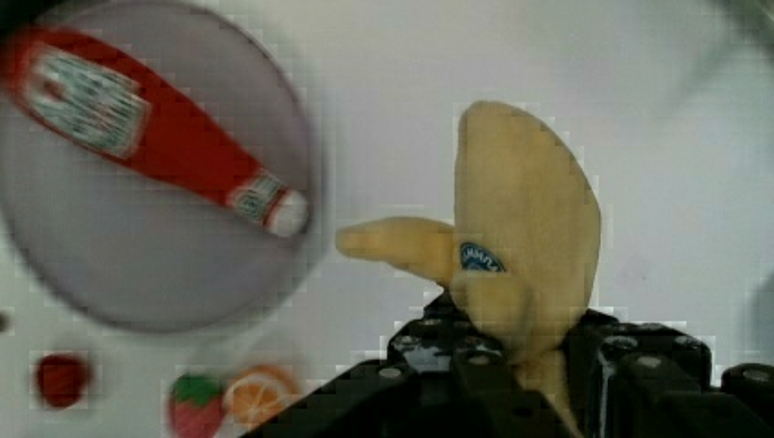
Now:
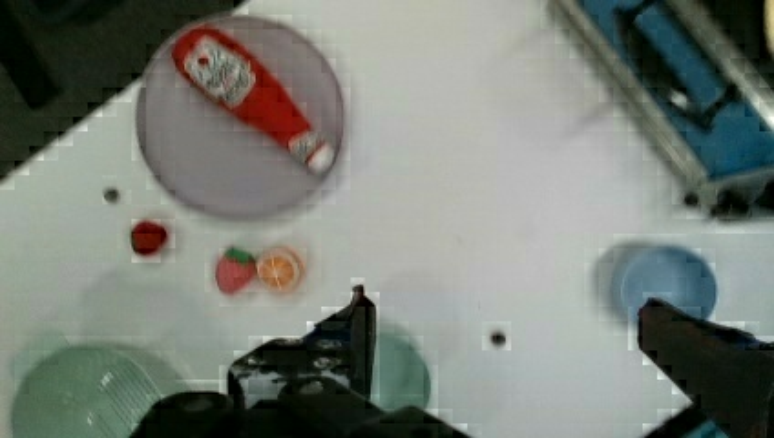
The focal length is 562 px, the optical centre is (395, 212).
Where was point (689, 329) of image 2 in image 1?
on the gripper
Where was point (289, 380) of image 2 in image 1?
on the gripper
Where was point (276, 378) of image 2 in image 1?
on the gripper
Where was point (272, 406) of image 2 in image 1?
on the gripper
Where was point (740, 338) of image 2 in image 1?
on the gripper
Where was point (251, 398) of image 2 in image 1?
on the gripper
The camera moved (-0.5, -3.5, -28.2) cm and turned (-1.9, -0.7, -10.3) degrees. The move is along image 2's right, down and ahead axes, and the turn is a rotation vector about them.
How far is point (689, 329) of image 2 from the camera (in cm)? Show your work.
Same point in image 1: it moves with the camera, so can't triangulate
Depth by eye ≈ 14.3 cm
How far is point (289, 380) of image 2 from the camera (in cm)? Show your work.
Same point in image 1: it moves with the camera, so can't triangulate
Depth by eye ≈ 10.6 cm
